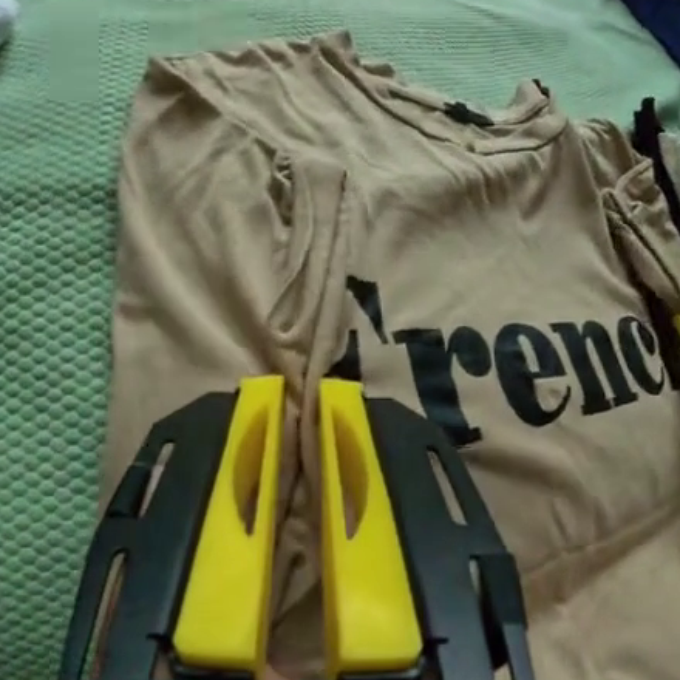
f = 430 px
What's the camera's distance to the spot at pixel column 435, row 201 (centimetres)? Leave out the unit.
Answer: 26.1
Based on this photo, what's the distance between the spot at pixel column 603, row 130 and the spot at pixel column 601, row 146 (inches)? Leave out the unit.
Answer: 0.9
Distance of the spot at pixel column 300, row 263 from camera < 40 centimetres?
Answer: Yes.
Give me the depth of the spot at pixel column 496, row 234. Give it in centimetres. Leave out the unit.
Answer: 27.8
